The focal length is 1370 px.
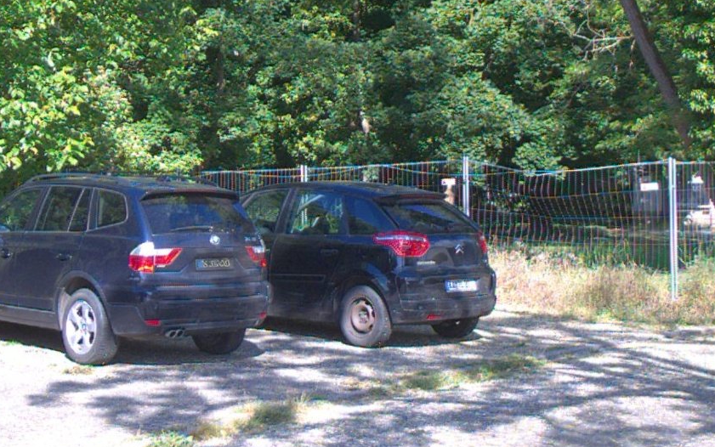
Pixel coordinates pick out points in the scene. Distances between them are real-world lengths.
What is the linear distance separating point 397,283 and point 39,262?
368 cm

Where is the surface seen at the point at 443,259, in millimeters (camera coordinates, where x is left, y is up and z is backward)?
(-875, -353, -14366)

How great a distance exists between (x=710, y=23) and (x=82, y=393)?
12.7 meters

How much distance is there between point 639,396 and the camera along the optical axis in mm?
11180

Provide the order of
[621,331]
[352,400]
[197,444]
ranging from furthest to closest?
[621,331]
[352,400]
[197,444]

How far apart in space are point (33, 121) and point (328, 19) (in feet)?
67.9

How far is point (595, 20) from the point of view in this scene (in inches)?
1571

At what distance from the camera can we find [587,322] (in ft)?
58.5

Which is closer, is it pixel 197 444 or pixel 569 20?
pixel 197 444

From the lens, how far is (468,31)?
125 ft

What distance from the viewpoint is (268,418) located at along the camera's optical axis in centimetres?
984

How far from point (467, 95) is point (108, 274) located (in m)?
27.4

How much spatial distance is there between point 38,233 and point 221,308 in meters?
2.11

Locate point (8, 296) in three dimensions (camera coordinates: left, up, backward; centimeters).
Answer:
(345, -69, -1334)

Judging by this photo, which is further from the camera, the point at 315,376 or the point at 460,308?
the point at 460,308

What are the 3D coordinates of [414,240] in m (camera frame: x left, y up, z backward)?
(-0.58, -0.16, -14.31)

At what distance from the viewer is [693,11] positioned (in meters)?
21.0

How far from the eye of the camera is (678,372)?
12677mm

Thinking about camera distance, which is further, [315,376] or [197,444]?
[315,376]

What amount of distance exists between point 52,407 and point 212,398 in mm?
1392

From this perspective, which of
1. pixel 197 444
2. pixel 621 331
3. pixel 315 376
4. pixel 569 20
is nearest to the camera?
pixel 197 444

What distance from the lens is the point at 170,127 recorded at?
118 feet

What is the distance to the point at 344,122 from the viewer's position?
132 feet
